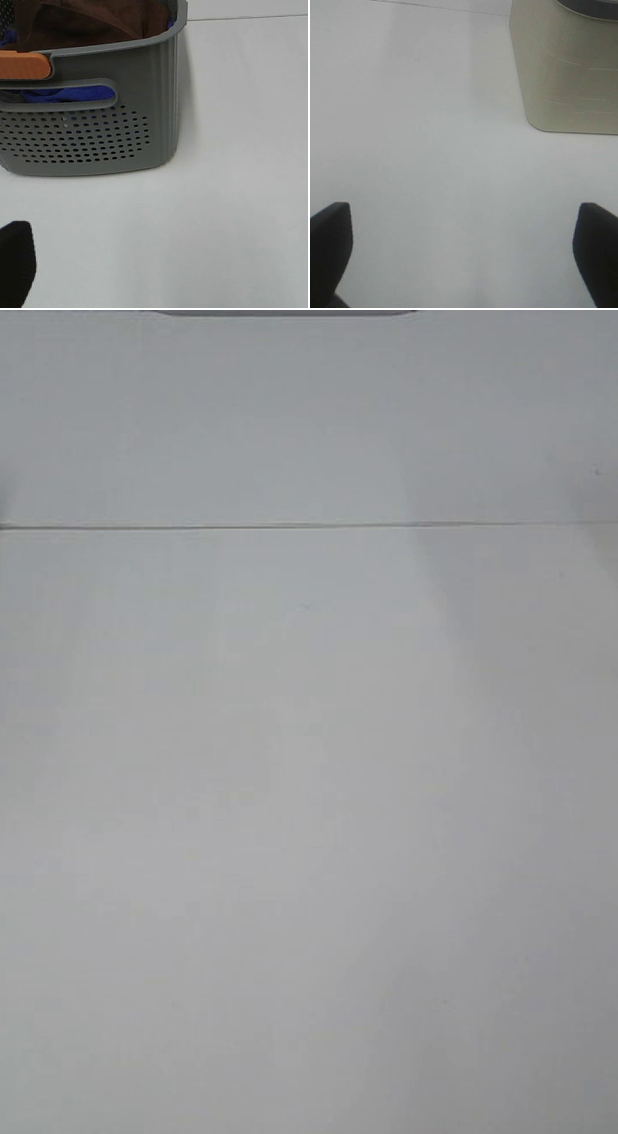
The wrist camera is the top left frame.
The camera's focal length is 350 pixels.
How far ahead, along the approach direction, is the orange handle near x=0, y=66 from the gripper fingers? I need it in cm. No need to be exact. The approach-axis offset between the TCP and the orange handle near x=0, y=66 is 20 cm.
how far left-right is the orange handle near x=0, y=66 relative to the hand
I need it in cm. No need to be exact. The lateral offset of the orange handle near x=0, y=66 from the gripper fingertips is 14 cm left.
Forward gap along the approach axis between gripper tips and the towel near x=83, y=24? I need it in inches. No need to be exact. Projected onto the approach axis, the distance from the fingertips to the towel near x=83, y=24 comes to 15 in.
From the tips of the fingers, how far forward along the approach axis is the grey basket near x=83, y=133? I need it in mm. The approach depth from the fingertips to the grey basket near x=83, y=133 is about 258 mm.
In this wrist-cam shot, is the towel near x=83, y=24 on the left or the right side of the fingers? From the hand's current position, the towel near x=83, y=24 is to the left.
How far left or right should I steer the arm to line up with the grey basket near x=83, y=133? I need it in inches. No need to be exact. Measured left/right from the fingertips, the grey basket near x=83, y=133 sits 4 in left.
